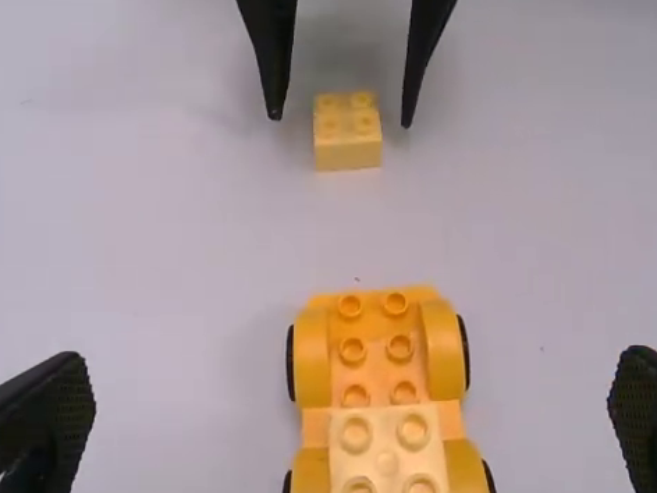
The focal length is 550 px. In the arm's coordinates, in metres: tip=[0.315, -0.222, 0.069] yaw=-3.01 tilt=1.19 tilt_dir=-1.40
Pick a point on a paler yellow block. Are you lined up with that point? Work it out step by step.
Paler yellow block: at (387, 460)
Where the gripper would land if lowered straight down: (378, 479)
Gap right in the picture ≈ 0.003 m
Gap up in the picture ≈ 0.005 m
Picture right, in the arm's axes = (cos(yaw), sin(yaw)) = (cos(-3.01), sin(-3.01)) = (-0.991, -0.131)
Picture up, in the arm's axes = (-sin(yaw), cos(yaw)) = (0.131, -0.991)
Move = gap right × picture right + gap up × picture up = 0.003 × (-0.991, -0.131) + 0.005 × (0.131, -0.991) = (-0.002, -0.005) m
Target = tip + move = (0.315, -0.222) + (-0.002, -0.005) = (0.313, -0.227) m
Length of the move = √((-0.002)² + (-0.005)²) = 0.005 m
Lined up (within 0.02 m)? 0.005 < 0.02, so yes
